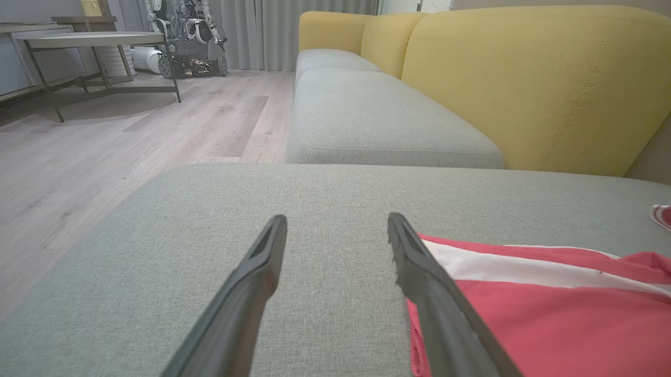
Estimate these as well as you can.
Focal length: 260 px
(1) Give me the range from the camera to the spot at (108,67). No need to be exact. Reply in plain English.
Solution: Its depth is about 2261 mm.
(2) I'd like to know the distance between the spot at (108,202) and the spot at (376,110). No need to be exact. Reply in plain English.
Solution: My estimate is 982 mm.
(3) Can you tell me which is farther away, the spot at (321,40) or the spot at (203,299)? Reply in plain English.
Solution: It's the spot at (321,40).
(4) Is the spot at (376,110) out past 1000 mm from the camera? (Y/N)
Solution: N
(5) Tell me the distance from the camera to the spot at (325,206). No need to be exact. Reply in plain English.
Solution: The depth is 324 mm.
